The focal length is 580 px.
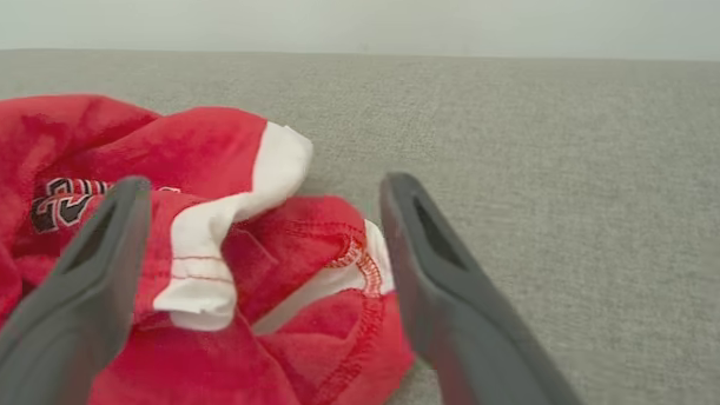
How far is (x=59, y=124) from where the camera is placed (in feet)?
0.684

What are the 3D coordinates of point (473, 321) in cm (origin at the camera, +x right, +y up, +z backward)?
(1.5, -1.6, -8.2)

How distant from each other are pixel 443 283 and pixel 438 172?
198mm

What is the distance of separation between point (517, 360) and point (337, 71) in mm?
342

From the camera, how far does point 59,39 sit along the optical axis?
71.0 cm

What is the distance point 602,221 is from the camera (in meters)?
0.244

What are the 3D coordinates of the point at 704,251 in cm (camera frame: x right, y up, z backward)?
(12.5, -1.8, -22.7)

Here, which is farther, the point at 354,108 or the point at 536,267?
the point at 354,108

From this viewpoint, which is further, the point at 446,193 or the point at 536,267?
the point at 446,193

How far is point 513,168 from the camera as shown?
27.9cm

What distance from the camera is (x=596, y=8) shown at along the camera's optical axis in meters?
0.529

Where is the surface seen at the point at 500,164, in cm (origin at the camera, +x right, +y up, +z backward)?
(6.5, 1.9, -28.3)

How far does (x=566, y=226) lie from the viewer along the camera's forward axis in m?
0.244

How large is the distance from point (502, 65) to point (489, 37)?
200 mm

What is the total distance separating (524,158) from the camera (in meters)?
0.284

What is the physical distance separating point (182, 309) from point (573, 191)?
183mm

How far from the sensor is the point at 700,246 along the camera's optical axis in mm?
229

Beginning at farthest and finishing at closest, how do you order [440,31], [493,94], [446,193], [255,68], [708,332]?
[440,31] → [255,68] → [493,94] → [446,193] → [708,332]

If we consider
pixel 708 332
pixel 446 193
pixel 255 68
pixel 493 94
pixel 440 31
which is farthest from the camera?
pixel 440 31

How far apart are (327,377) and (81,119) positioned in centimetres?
13.8

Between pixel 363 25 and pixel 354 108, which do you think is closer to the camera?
pixel 354 108

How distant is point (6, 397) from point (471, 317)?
0.196 feet

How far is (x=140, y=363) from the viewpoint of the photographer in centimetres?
15.9
